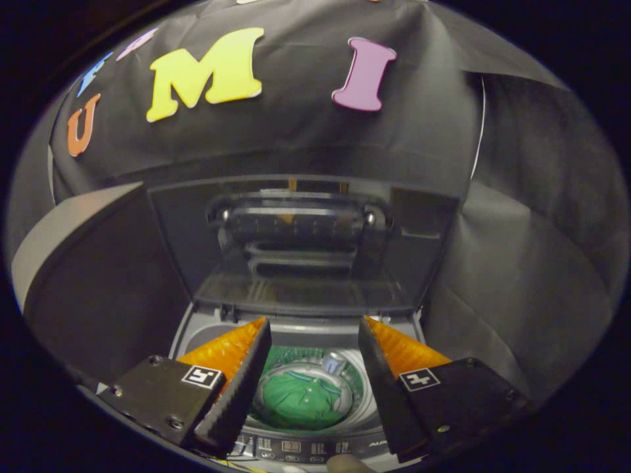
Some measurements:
* **depth difference (the point at 426,304 farther than the point at 474,206):** 0.180 m
* **farther one between the point at 413,309 and the point at 459,291:** the point at 459,291
* **viewer distance to the point at 293,328:** 0.267 m
* **the point at 375,308 distance from viewpoint:** 0.274 m
* **the point at 280,135 depth:** 0.492 m
